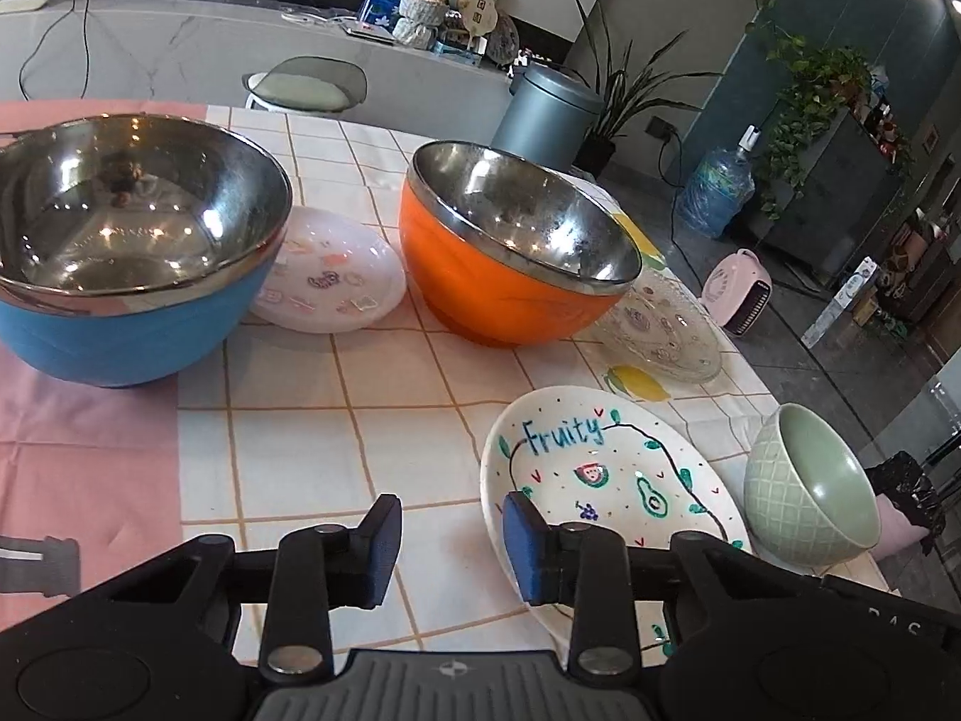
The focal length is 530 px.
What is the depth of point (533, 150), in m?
1.381
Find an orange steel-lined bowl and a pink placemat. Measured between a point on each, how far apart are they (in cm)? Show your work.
Orange steel-lined bowl: pixel (467, 185), depth: about 29.8 cm
Pink placemat: pixel (64, 474), depth: about 14.9 cm
Offset across the image: about 20.9 cm
Depth offset = 29.8 - 14.9 = 14.9 cm
Straight-line distance = sqrt(offset across the image^2 + depth offset^2) = sqrt(20.9^2 + 14.9^2) = 25.7 cm
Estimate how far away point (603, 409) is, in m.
0.277
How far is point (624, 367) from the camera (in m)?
0.341
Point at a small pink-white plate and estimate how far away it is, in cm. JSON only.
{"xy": [336, 275], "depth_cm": 28.8}
